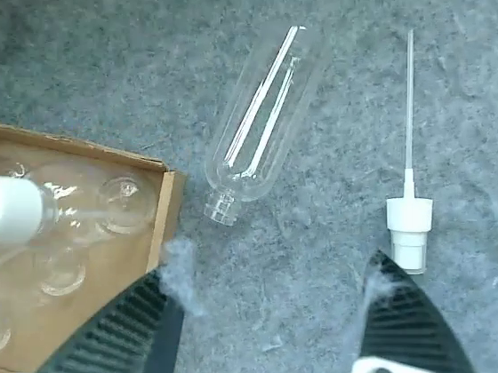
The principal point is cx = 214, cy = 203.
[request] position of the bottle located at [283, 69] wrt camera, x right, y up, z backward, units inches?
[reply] (1.6, 3.1, -9.4)
